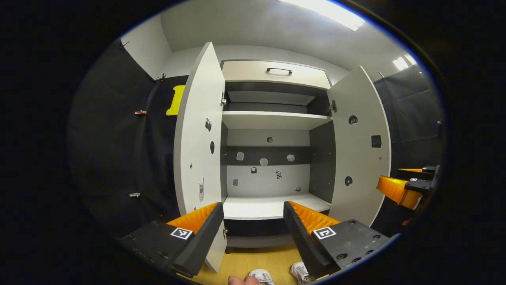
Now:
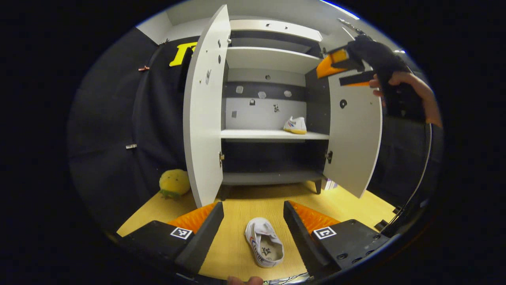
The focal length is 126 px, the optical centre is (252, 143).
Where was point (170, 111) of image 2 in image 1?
[171, 166]
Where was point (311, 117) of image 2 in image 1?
[315, 181]
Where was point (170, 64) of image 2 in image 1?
[167, 112]
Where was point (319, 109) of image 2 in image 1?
[323, 173]
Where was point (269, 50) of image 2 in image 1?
[271, 115]
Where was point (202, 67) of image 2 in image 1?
[191, 187]
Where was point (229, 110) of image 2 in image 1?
[230, 178]
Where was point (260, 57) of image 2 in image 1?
[260, 120]
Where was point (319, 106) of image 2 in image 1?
[323, 171]
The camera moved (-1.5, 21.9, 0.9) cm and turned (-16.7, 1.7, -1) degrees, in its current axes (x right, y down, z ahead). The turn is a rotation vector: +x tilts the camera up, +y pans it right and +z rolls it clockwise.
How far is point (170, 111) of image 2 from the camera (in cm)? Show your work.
Same point in image 1: (171, 166)
Lens distortion: too large to triangulate
Estimated depth: about 75.0 cm
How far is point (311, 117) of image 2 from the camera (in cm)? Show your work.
Same point in image 1: (315, 181)
Lens distortion: too large to triangulate
Estimated depth: about 67.3 cm
